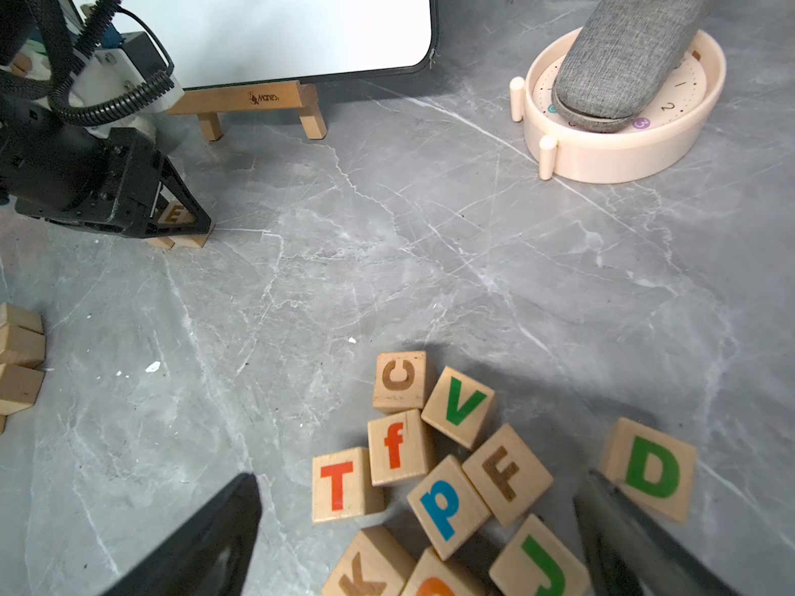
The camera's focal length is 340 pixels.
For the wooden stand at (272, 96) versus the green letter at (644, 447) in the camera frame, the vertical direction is up.
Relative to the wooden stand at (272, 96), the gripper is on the right.
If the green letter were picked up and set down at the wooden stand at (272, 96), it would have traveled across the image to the left.
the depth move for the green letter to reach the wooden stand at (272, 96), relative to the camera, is farther
